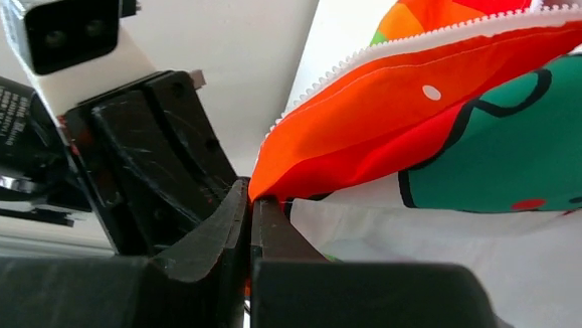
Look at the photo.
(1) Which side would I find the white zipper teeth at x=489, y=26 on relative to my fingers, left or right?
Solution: right
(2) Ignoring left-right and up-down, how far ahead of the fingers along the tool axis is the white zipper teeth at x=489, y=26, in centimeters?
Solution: 4.1 cm
